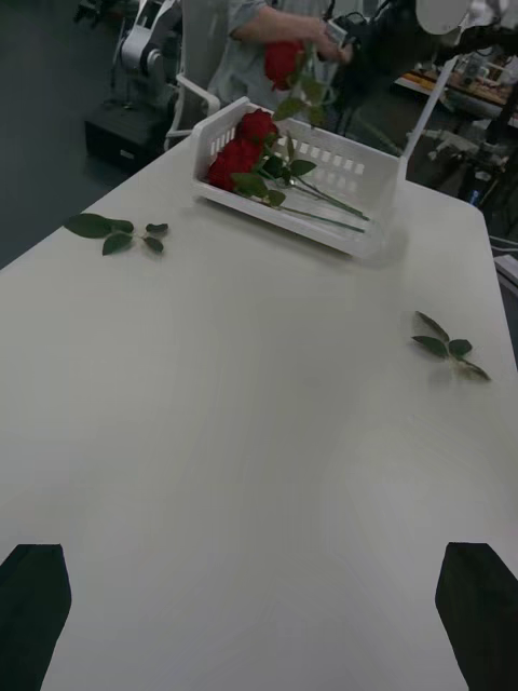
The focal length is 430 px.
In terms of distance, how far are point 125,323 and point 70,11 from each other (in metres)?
4.969

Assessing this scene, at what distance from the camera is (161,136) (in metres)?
2.237

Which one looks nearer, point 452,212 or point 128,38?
point 452,212

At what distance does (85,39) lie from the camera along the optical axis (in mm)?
3554

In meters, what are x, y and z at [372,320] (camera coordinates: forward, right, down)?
(0.647, 0.178, -0.039)

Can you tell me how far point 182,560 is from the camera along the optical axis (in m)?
0.359

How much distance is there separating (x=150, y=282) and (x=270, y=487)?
0.327 meters

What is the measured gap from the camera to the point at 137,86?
87.12 inches

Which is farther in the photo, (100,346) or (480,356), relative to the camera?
(480,356)

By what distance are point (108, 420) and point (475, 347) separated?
0.550 metres

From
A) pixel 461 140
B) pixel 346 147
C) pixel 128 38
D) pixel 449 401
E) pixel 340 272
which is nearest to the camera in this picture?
pixel 449 401

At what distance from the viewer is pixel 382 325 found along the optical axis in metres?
0.644

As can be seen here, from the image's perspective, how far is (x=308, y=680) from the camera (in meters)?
0.321

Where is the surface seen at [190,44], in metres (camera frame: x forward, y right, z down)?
(1.187, -0.187, -0.854)

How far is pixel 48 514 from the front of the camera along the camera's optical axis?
1.179ft

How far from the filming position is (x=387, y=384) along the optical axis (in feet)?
1.834

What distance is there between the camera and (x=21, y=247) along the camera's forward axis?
170.5 centimetres

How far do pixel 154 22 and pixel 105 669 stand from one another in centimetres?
236.9

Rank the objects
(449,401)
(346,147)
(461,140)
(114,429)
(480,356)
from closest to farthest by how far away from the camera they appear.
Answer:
(114,429)
(449,401)
(480,356)
(346,147)
(461,140)

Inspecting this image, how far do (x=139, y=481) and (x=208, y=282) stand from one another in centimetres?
31.4

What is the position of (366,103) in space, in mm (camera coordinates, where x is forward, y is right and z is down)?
(713, 187, -413)

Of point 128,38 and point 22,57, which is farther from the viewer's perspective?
point 22,57

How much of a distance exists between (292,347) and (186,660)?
359 mm
